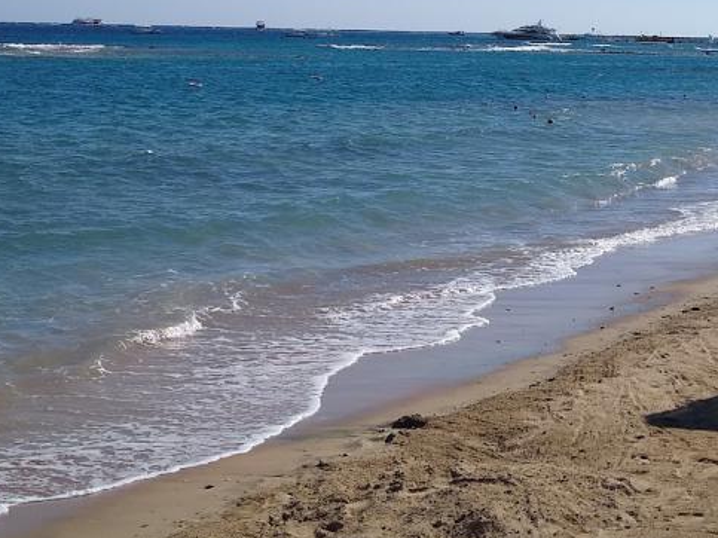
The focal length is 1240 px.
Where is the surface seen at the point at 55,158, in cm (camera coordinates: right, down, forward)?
(-481, -178, 1980)

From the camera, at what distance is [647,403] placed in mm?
6980

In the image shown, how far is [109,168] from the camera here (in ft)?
61.6

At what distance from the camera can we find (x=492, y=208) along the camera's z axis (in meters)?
16.1

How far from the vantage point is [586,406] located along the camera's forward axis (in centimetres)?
699

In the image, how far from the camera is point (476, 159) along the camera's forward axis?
2108cm

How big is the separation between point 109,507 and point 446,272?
21.1 ft

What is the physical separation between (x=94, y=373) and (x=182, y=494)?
2380 millimetres

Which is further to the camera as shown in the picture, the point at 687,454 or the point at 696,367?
the point at 696,367

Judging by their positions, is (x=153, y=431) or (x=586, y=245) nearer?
(x=153, y=431)

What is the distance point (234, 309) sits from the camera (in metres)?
10.3

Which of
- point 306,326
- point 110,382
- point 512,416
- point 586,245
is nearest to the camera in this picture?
point 512,416

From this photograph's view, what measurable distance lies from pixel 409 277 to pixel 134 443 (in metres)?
5.17

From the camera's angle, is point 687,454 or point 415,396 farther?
point 415,396

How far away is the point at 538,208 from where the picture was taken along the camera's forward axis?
16351 millimetres

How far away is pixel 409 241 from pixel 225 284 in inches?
123

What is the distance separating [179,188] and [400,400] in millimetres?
9734

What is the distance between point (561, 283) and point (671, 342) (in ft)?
10.0

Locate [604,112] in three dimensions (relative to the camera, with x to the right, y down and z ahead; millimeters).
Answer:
(7063, -4512, 35190)

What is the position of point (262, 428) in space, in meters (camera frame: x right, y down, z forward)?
(-0.55, 0.91, 7.21)

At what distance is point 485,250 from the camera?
1328 cm

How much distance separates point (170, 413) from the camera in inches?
297

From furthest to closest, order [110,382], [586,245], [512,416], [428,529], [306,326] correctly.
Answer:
[586,245], [306,326], [110,382], [512,416], [428,529]
